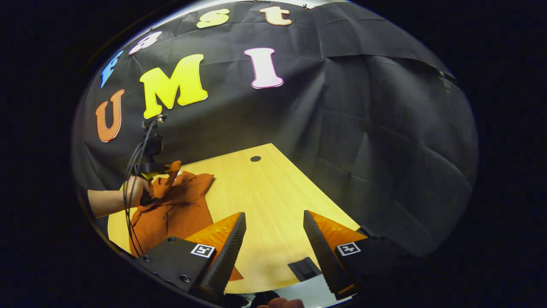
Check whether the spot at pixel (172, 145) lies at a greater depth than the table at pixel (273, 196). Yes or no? Yes.
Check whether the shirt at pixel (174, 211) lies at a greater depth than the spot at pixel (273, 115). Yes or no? No.
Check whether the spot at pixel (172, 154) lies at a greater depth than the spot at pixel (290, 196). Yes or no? Yes.
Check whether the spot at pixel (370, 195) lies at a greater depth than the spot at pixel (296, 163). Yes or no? No.
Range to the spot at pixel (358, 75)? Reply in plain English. The camera is 504mm from the spot at pixel (358, 75).
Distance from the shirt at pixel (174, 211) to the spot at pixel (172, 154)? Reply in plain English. I get 403mm.
